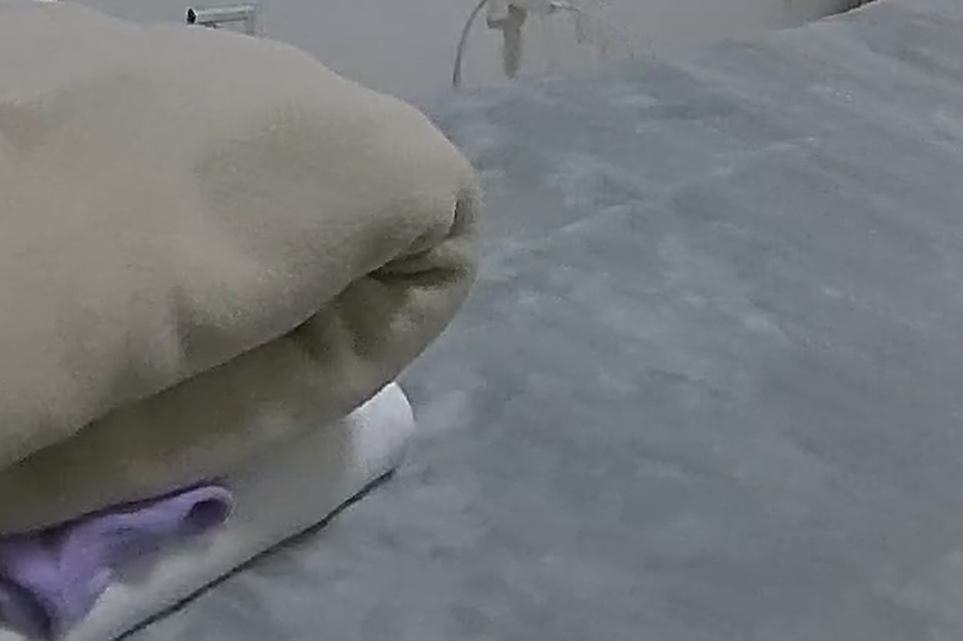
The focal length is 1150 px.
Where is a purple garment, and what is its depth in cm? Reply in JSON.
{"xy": [42, 583], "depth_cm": 22.2}
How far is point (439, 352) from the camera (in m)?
0.350
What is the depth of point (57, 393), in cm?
19.7
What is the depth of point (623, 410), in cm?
33.5
